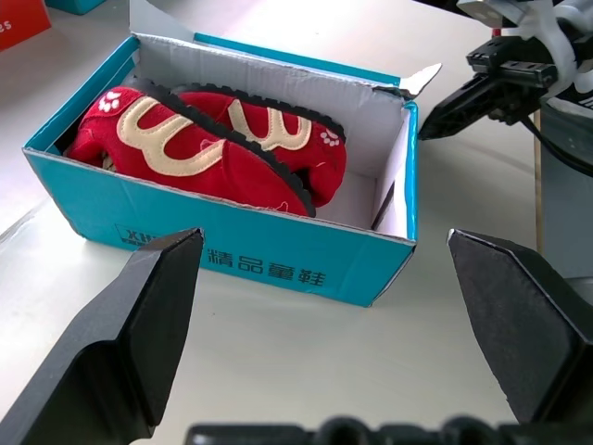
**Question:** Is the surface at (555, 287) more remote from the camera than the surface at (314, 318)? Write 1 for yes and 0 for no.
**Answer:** 0

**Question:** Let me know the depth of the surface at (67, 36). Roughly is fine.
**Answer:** Roughly 0.36 meters.

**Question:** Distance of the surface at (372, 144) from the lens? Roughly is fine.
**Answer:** Estimated at 0.28 meters.

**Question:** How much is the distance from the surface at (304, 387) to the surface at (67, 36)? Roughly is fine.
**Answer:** Just about 0.40 meters.

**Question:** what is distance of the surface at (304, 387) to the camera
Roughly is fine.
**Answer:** Looks like 0.21 meters.

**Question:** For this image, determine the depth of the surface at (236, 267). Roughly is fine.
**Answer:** Looks like 0.23 meters.

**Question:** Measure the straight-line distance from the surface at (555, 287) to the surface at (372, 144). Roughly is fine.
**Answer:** Estimated: 0.23 meters.

